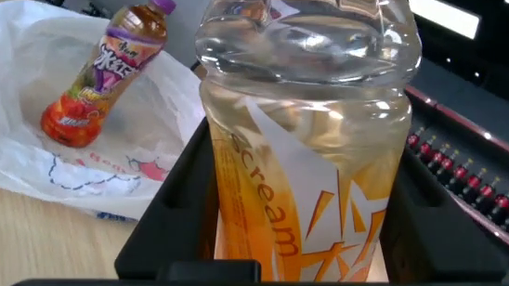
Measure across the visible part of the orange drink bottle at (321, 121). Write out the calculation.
Actual size ~ 5.5 cm
Edge pixels: (209, 121), (410, 121)
Size in pixels = 410 - 209 = 201 px
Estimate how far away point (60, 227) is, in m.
0.27
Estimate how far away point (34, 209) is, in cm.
27.0
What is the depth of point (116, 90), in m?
0.38
